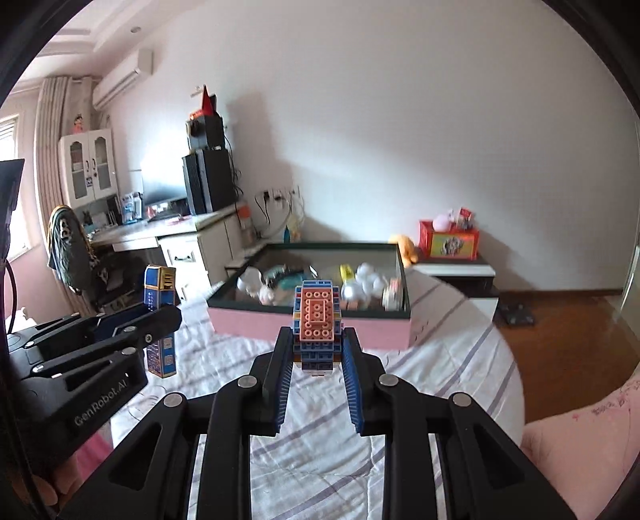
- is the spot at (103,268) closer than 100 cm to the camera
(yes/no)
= No.
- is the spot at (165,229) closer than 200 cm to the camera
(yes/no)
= Yes.
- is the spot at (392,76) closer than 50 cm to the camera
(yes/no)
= No.
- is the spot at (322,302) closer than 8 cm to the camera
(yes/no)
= No.
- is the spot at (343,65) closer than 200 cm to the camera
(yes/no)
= Yes.
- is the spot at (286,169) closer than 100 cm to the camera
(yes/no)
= No.
